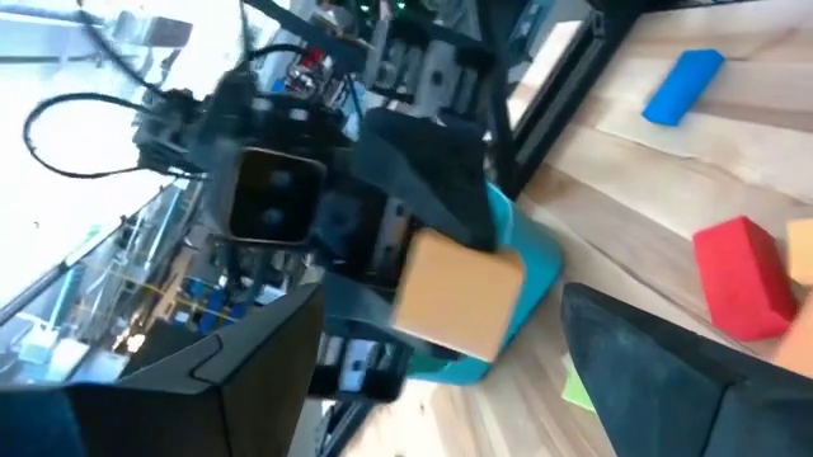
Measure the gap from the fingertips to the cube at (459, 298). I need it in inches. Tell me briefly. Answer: Distance from the fingertips to the cube at (459, 298): 0.2 inches.
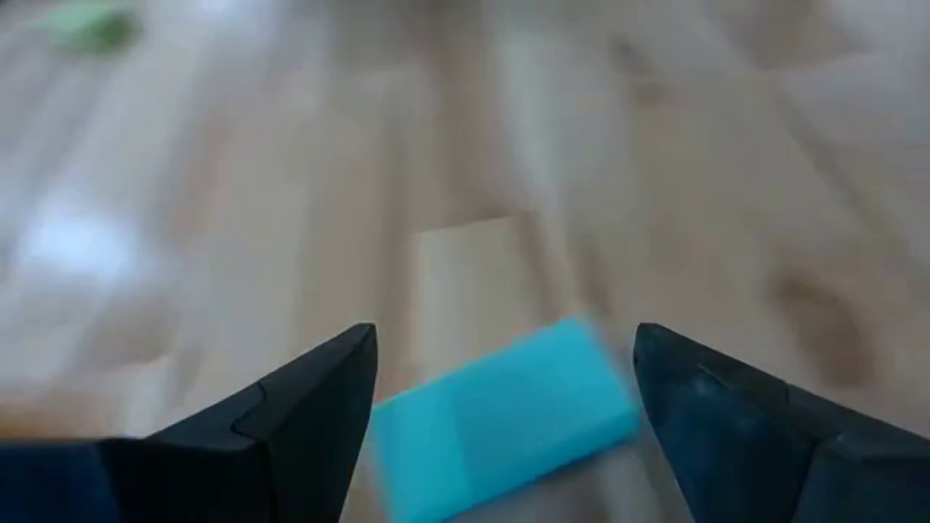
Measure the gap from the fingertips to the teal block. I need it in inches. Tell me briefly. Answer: Distance from the fingertips to the teal block: 0.7 inches.
